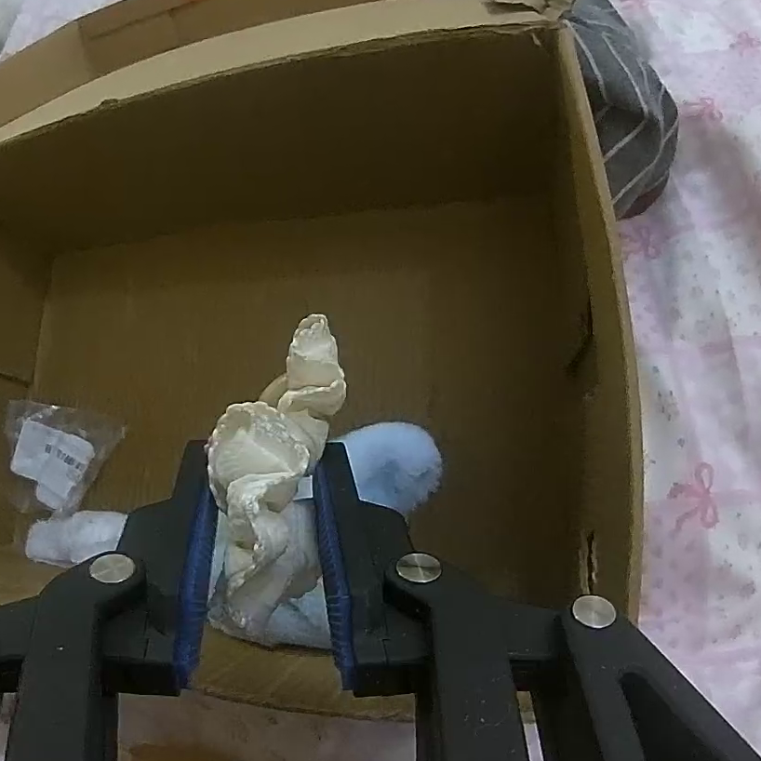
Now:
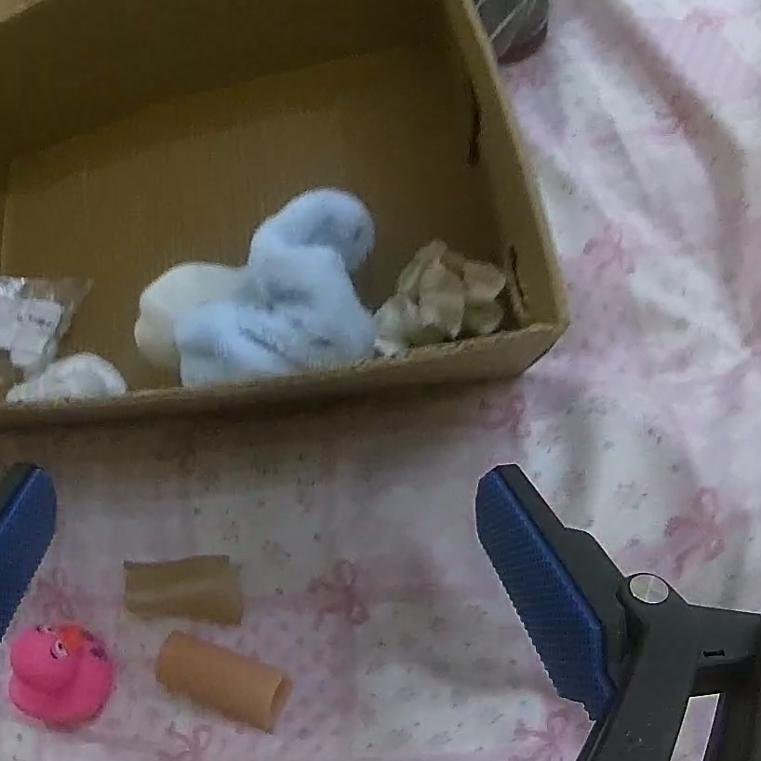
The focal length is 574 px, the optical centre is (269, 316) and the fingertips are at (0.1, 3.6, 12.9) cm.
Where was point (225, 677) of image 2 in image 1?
out of view
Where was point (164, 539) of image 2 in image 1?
[169, 722]
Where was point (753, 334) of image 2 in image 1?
out of view
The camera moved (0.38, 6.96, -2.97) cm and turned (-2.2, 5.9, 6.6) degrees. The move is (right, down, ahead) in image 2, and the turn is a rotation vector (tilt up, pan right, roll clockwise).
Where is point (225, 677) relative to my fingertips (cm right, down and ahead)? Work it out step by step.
Same point in image 1: out of view, so can't triangulate
Depth ~ 17.6 cm
Right of the camera ~ -1.6 cm
Down from the camera ~ 12.9 cm
Offset = (right, down, depth) - fingertips = (-1.6, 12.9, 17.6) - (0.1, 3.6, 12.9) = (-1.7, 9.3, 4.7) cm
Between the fingers? no
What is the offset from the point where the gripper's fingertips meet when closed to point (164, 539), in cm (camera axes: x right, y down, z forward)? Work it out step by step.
Same point in image 1: (169, 722)
Lens distortion: too large to triangulate
Depth ~ 21.6 cm
Right of the camera ~ -4.3 cm
Down from the camera ~ 9.0 cm
Offset = (right, down, depth) - fingertips = (-4.3, 9.0, 21.6) - (0.1, 3.6, 12.9) = (-4.4, 5.4, 8.7) cm
Between the fingers? no
